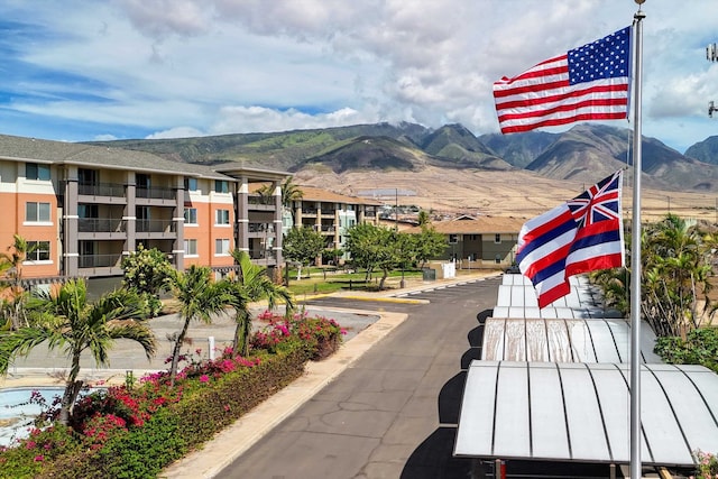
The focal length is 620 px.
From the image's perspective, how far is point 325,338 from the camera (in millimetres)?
29969

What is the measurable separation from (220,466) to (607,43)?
13.6m

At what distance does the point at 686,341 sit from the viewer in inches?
854

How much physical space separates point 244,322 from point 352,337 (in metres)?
14.4

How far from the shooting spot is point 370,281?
69125mm

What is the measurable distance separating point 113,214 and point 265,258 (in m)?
16.3

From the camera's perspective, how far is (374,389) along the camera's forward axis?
80.6ft

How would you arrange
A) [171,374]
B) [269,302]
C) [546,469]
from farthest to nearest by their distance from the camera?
[269,302] > [171,374] > [546,469]

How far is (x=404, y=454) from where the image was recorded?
17438 millimetres

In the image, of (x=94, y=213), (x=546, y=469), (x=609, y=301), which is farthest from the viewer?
(x=94, y=213)

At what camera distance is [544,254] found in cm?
1193

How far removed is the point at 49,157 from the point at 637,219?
45492 millimetres

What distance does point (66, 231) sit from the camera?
151 ft

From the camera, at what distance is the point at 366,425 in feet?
65.9

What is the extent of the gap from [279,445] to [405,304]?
3308cm

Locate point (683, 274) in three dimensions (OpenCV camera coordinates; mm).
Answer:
(13499, 1445, 25812)

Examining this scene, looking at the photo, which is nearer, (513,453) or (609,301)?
(513,453)

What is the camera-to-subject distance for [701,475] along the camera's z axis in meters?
11.2

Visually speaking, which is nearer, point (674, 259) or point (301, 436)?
point (301, 436)

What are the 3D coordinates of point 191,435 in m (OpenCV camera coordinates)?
(-4.68, 5.48, 17.33)

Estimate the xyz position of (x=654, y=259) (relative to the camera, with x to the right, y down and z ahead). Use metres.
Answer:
(12.29, 0.84, 25.81)

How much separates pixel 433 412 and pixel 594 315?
10.8m

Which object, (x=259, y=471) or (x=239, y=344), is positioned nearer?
(x=259, y=471)
